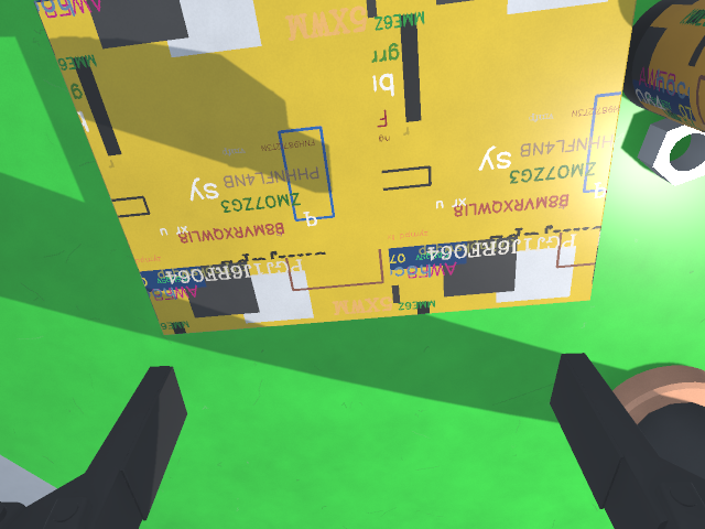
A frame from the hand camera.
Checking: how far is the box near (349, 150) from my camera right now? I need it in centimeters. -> 20.1 cm
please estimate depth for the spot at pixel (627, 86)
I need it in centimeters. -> 24.1 cm
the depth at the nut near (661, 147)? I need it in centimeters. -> 24.7 cm
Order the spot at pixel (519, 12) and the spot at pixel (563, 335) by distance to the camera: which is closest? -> The spot at pixel (519, 12)
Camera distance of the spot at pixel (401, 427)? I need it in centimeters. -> 37.7 cm
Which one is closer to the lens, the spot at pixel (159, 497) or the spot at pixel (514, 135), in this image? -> The spot at pixel (514, 135)
